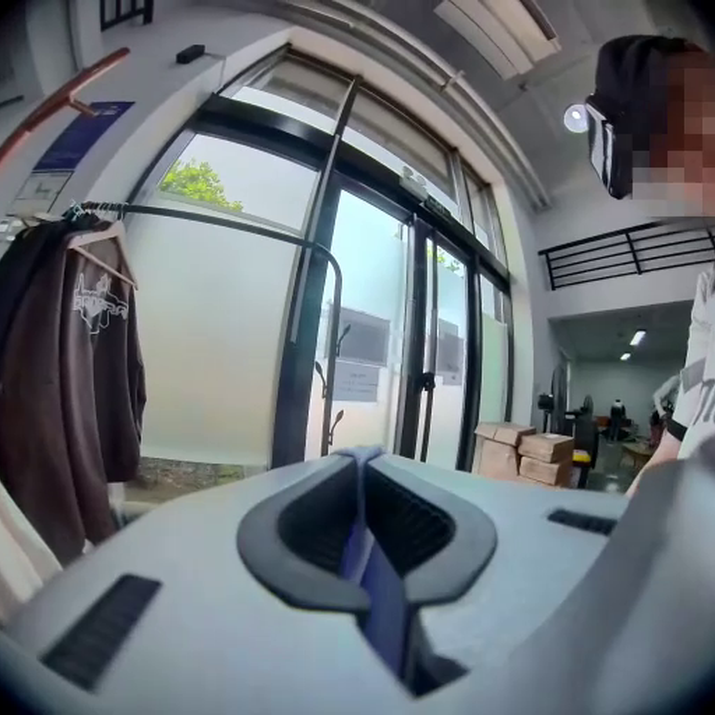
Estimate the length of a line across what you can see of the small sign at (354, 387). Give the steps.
Actual size ≈ 21.4 cm
Endpoints: (353, 401), (358, 363)
Size in pixels = √((358 - 353)² + (401 - 363)²) = 38 px
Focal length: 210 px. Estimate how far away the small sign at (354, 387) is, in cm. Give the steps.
Distance = focal length · actual size / size in pixels = 210 · 21.4 / 38 = 118.3 cm
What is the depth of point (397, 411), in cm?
132.3
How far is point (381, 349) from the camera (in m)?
1.287
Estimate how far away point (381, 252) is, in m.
1.343
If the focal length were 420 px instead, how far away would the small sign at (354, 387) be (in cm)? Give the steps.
Distance = focal length · actual size / size in pixels = 420 · 21.4 / 38 = 236.5 cm
